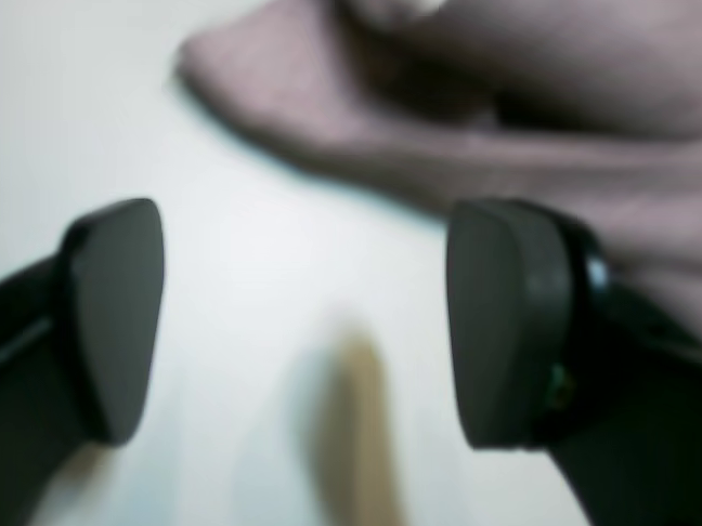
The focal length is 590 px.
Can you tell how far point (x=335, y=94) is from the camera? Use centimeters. 18.5cm.
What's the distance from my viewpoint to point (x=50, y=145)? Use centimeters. 15.4cm.
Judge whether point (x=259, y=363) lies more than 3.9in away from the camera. Yes.
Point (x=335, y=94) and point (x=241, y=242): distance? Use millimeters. 56mm.
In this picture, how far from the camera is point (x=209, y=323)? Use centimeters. 16.0cm.
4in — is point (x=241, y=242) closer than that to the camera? No.
